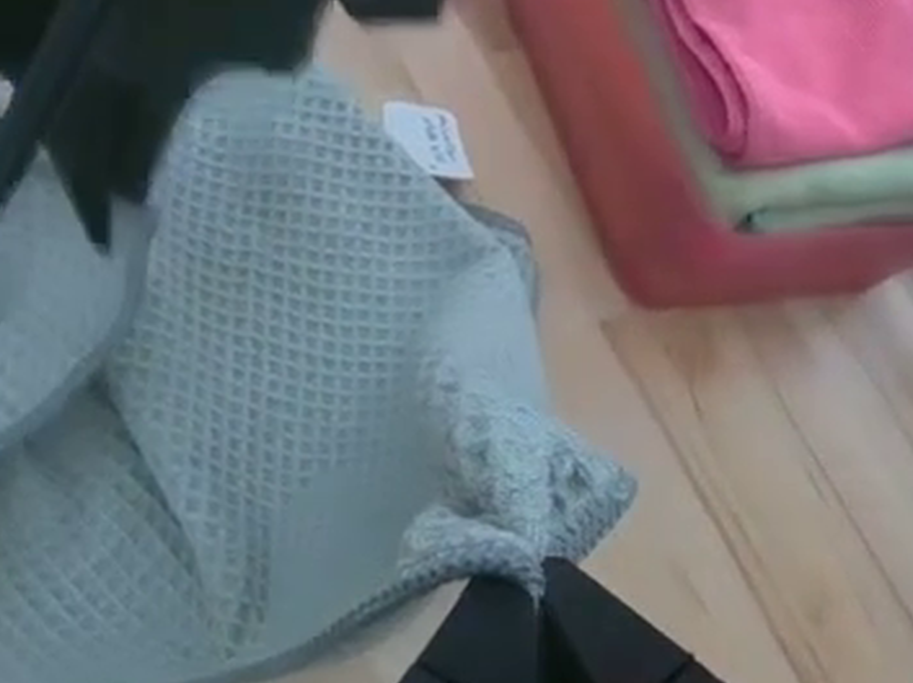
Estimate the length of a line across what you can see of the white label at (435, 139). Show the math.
Physical span ≈ 4.7 cm
Opposite edges: (401, 102), (469, 176)
Span in the image = √((469 - 401)² + (176 - 102)²) = 100 px
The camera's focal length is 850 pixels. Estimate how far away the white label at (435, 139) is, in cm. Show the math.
Distance = focal length · physical span / span in the image = 850 · 4.7 / 100 = 40.0 cm
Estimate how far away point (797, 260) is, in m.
0.368
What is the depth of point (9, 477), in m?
0.252
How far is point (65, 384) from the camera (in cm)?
24.8
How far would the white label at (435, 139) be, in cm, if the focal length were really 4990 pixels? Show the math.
Distance = focal length · physical span / span in the image = 4990 · 4.7 / 100 = 234.5 cm
